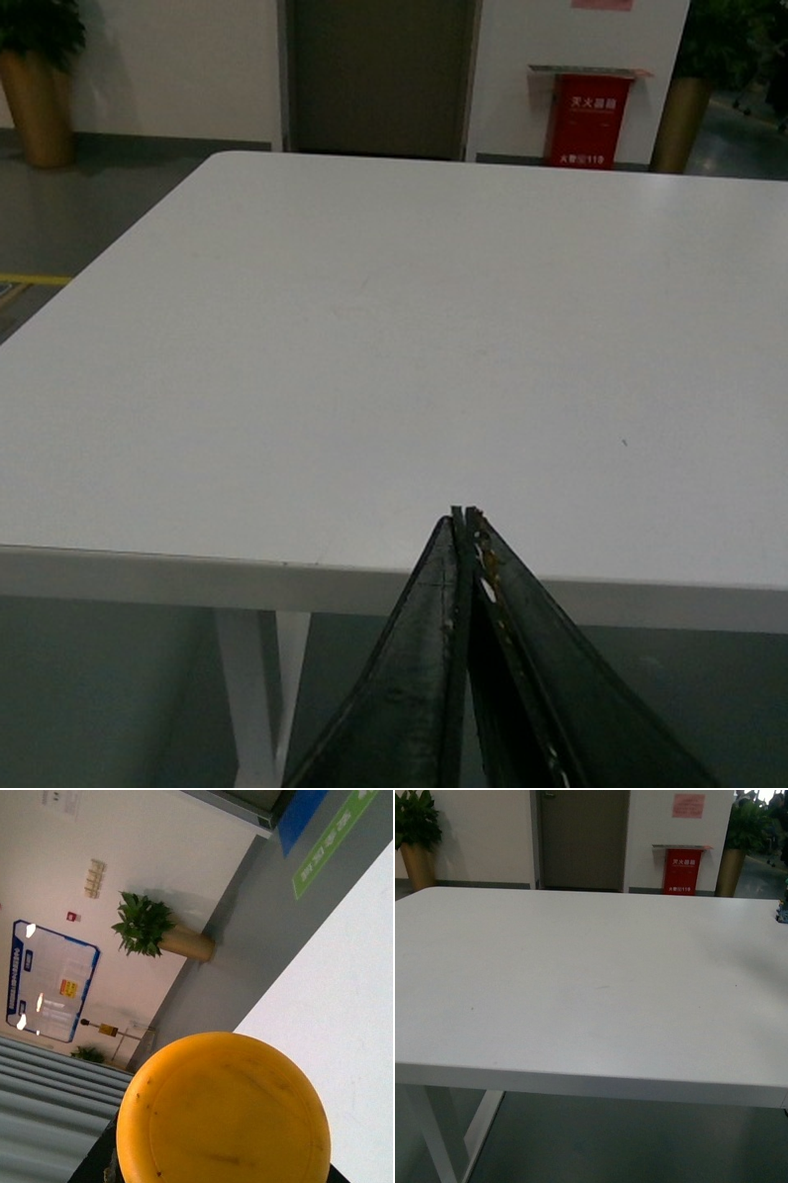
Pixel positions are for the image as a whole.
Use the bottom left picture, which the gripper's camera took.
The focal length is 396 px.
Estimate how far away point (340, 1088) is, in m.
0.428
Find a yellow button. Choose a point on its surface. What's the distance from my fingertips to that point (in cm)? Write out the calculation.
Where the fingertips would meet: pixel (186, 1120), depth ≈ 10.0 cm
Yellow button: pixel (224, 1138), depth ≈ 6.9 cm
Ahead = object depth − fingertip depth = 6.9 − 10.0 = -3.1 cm
Right of the fingertips ≈ 0.4 cm
Down from the fingertips ≈ -0.4 cm
Distance = √(ahead² + right² + down²) = √((-3.1)² + 0.4² + (-0.4)²) = 3.2 cm
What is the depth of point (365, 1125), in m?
0.378
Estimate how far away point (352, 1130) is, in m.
0.393
